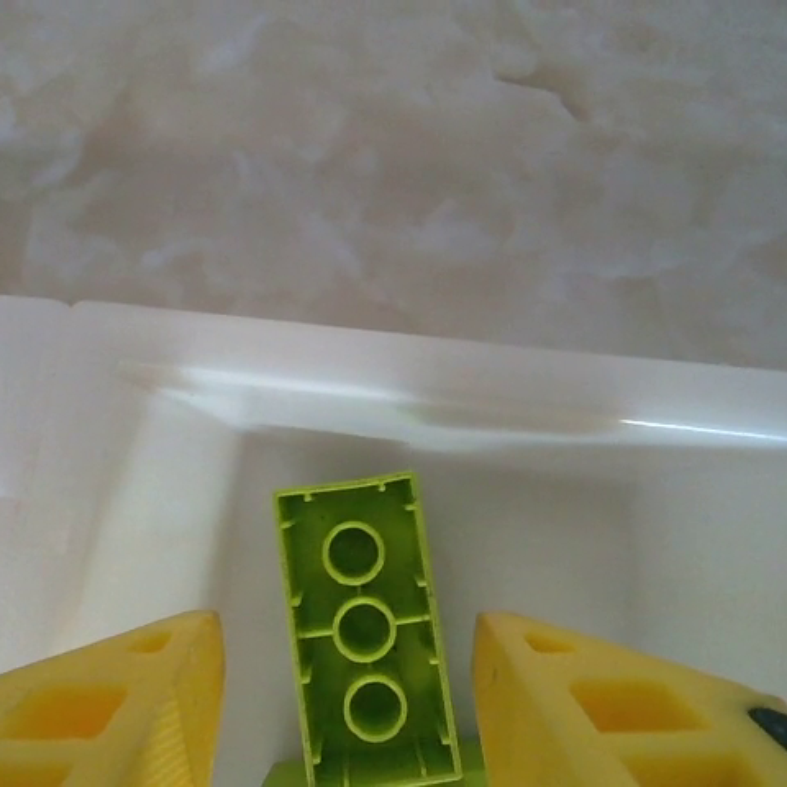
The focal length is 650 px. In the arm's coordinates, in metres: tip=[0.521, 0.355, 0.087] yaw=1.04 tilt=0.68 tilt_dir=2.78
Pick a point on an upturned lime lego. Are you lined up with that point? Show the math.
Upturned lime lego: at (361, 640)
Where the gripper would land if lowered straight down: (376, 611)
Gap right in the image ≈ -0.004 m
Gap up in the image ≈ -0.007 m
Image right, in the arm's axes = (cos(yaw), sin(yaw)) = (cos(1.04), sin(1.04)) = (0.506, 0.862)
Image up, in the arm's axes = (-sin(yaw), cos(yaw)) = (-0.862, 0.506)
Move = gap right × image right + gap up × image up = -0.004 × (0.506, 0.862) + (-0.007) × (-0.862, 0.506) = (0.004, -0.007) m
Target = tip + move = (0.521, 0.355) + (0.004, -0.007) = (0.525, 0.348) m
Length of the move = √(0.004² + (-0.007)²) = 0.008 m
Lined up (within 0.02 m)? 0.008 < 0.02, so yes
